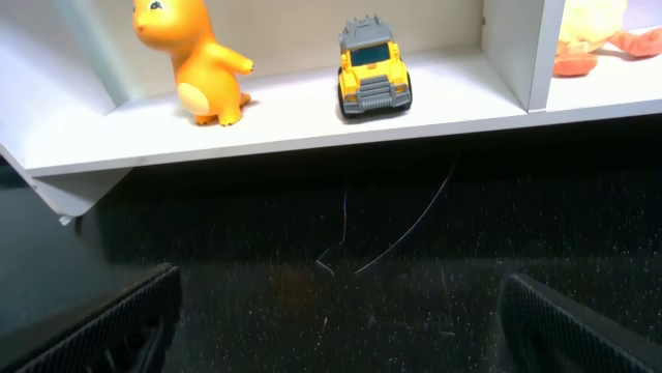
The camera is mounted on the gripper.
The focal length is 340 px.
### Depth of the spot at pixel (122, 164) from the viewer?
0.361 m from the camera.

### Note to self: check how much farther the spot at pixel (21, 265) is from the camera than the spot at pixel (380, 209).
Around 0.058 m, I think.

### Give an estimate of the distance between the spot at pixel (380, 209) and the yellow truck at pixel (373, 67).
It's about 0.138 m.

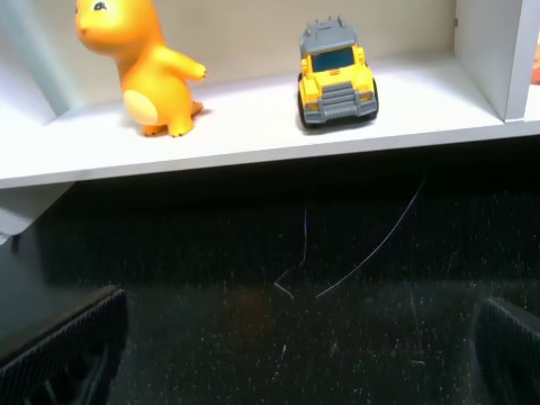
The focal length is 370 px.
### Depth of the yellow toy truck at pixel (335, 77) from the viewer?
0.274 m from the camera.

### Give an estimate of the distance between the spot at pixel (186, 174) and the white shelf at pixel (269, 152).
It's about 0.212 m.

